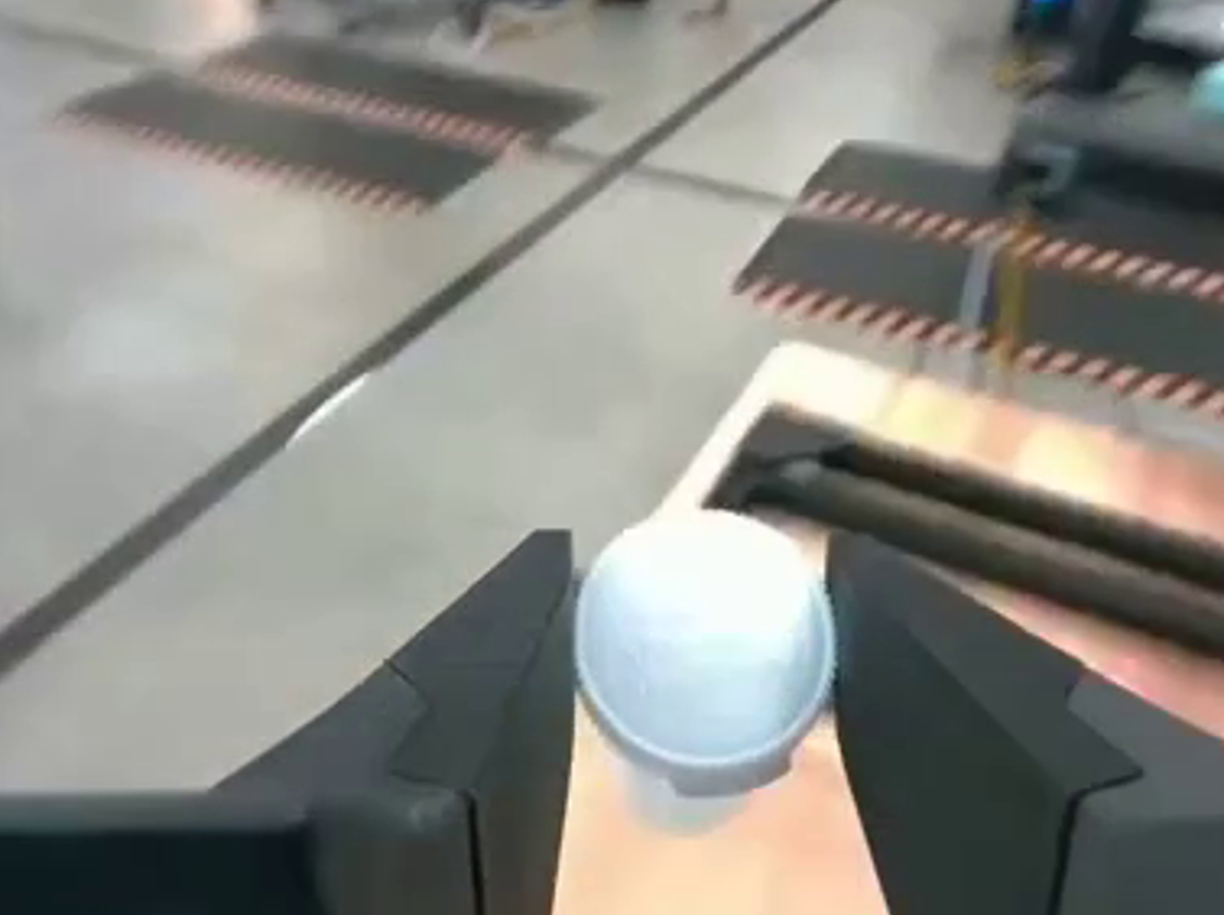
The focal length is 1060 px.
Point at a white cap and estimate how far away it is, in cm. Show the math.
Location: (702, 601)
Edge pixels: (640, 523), (778, 777)
Size in the image = √((778 − 640)² + (777 − 523)²) = 289 px
Physical size ≈ 2.7 cm
Depth = focal length × physical size ÷ size in the image = 1060 × 2.7 ÷ 289 = 9.9 cm
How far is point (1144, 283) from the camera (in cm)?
242.7
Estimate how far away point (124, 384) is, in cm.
214.3
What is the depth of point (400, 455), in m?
1.982
